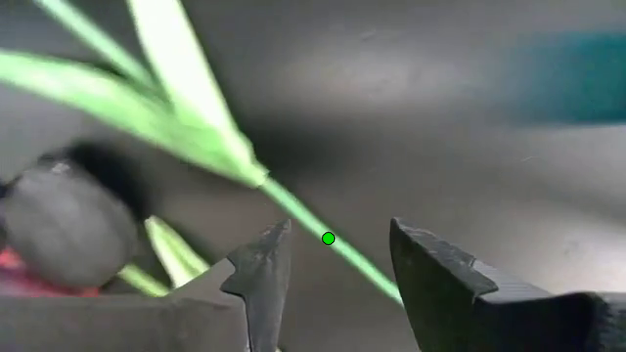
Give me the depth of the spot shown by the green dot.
16.6 cm
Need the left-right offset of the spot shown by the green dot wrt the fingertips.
Left by 0.3 cm
